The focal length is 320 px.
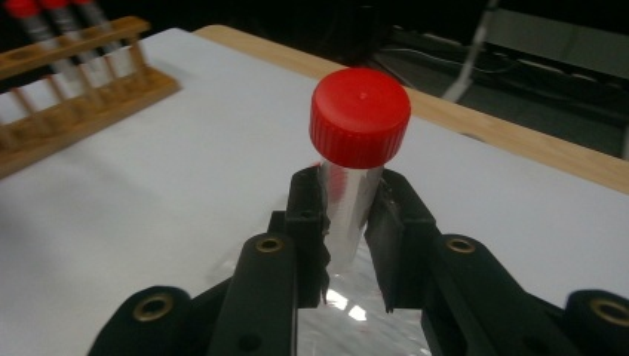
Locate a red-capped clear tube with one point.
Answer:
(356, 159)

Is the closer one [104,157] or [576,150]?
[104,157]

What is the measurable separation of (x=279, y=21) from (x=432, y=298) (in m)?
1.635

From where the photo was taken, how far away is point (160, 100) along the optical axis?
1.408 ft

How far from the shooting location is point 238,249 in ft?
0.913

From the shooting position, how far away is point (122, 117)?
396 mm

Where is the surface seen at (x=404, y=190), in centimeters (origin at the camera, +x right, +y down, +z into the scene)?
(2.4, 0.4, 8.7)

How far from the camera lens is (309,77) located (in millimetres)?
482

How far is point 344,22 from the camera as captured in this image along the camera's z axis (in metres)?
1.500

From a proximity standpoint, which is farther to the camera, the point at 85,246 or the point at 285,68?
the point at 285,68

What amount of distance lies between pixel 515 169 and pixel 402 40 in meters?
1.878

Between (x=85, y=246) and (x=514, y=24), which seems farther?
(x=514, y=24)

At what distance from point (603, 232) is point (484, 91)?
5.072 feet

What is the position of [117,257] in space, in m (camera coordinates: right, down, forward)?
(-0.165, 0.067, 0.269)

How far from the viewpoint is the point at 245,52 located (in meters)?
0.573

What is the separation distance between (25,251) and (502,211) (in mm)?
430

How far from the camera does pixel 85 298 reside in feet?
0.800

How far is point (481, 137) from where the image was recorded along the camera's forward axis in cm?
42.4
